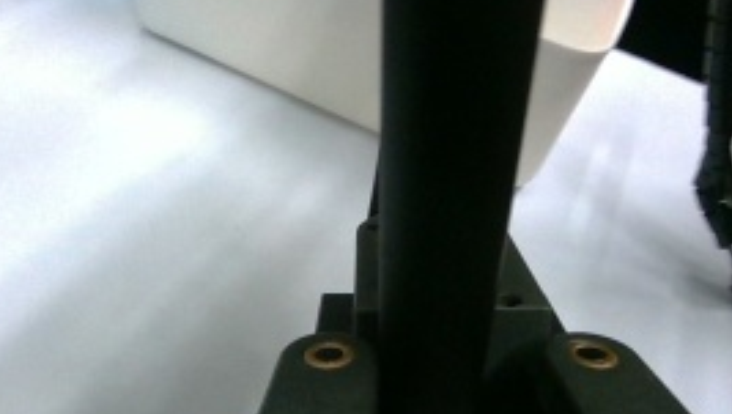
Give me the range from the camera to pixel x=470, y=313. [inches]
I'd estimate 2.7 inches.
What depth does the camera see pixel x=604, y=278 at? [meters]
Roughly 0.305 meters.
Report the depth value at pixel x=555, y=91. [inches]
11.2 inches.
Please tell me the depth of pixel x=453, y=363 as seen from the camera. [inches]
It's roughly 2.8 inches from the lens.
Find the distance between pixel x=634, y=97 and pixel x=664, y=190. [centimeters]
Just about 10.7 centimeters.
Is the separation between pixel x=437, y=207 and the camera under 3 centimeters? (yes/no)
No.
